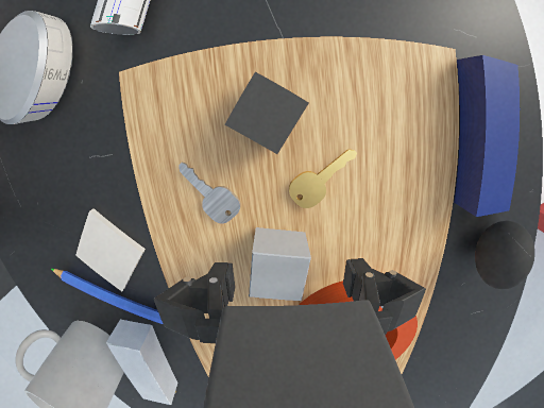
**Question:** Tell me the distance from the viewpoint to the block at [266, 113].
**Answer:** 11.6 cm.

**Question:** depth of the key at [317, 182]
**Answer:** 15.5 cm.

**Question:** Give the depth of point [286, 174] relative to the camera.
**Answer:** 15.7 cm.

